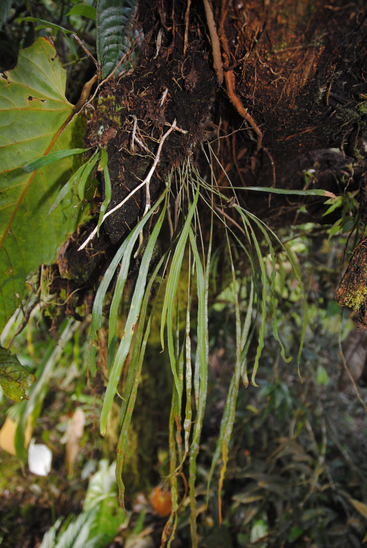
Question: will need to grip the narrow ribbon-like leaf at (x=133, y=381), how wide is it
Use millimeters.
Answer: 8 millimeters

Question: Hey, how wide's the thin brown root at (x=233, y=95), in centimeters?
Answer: 0.6 centimeters

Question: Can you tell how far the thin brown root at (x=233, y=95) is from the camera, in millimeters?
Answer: 249 millimeters

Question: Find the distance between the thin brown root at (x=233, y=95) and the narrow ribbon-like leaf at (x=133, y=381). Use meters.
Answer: 0.223 meters

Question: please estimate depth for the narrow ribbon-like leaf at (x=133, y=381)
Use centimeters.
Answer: 23.1 centimeters

